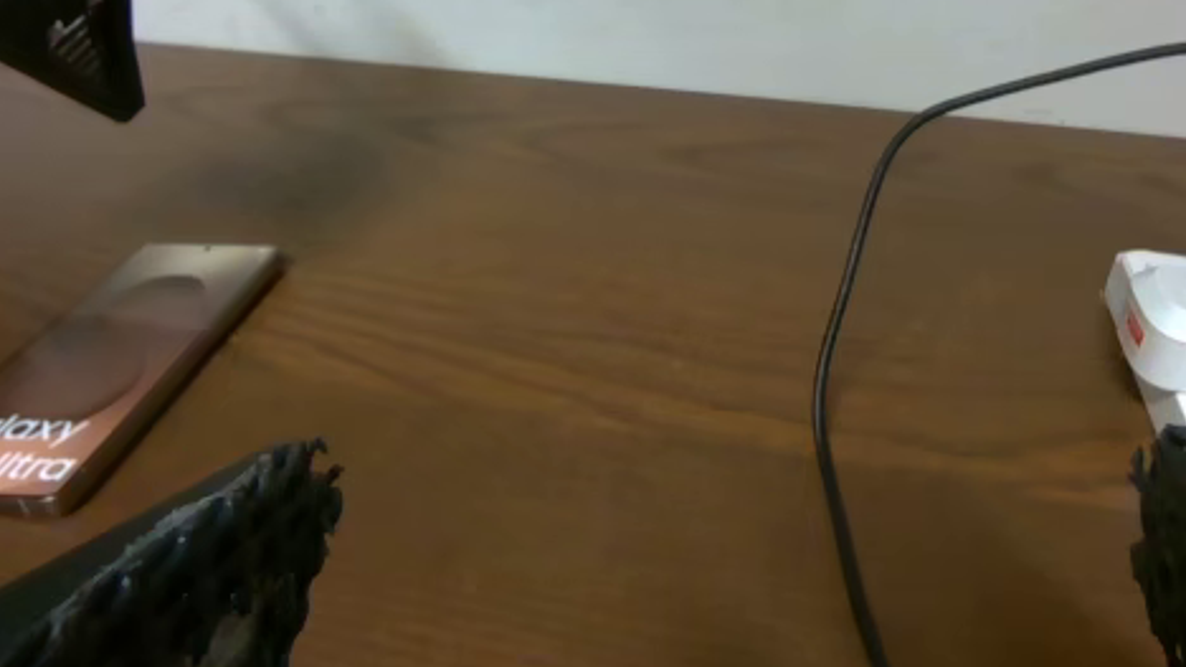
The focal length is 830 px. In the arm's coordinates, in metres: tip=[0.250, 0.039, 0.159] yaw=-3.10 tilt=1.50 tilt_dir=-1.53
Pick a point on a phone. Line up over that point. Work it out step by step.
Phone: pixel (36, 434)
Where the gripper would land: below the picture
Offset right in the picture ≈ -0.259 m
Offset up in the picture ≈ 0.166 m
Picture right, in the arm's axes = (cos(yaw), sin(yaw)) = (cos(-3.10), sin(-3.10)) = (-0.999, -0.042)
Picture up, in the arm's axes = (-sin(yaw), cos(yaw)) = (0.042, -0.999)
Move = offset right × picture right + offset up × picture up = -0.259 × (-0.999, -0.042) + 0.166 × (0.042, -0.999) = (0.266, -0.155) m
Target = tip + move = (0.250, 0.039) + (0.266, -0.155) = (0.516, -0.116) m
Length of the move = √(0.266² + (-0.155)²) = 0.308 m
Lined up to begin with (within 0.02 m)? 0.308 ≥ 0.02, so no
